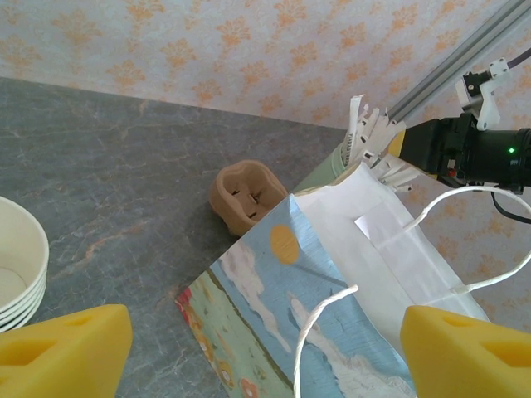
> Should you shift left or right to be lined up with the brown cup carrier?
left
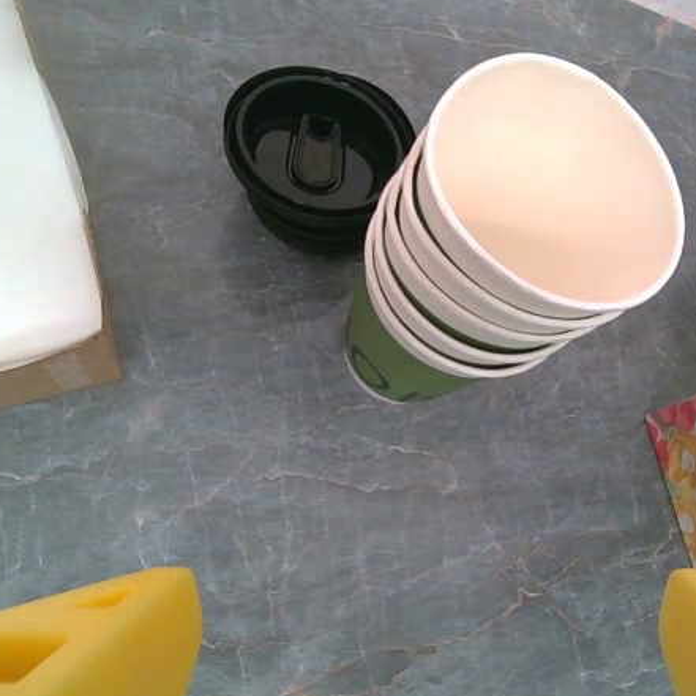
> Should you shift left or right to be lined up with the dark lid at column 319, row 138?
left
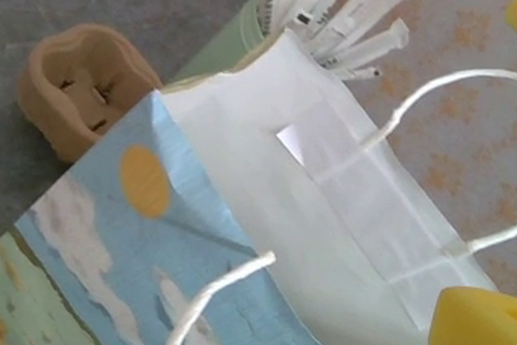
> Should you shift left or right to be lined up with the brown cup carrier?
left
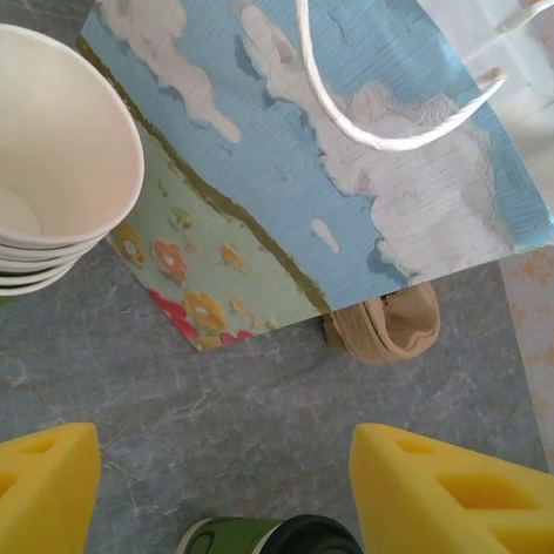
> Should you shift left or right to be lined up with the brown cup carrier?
right
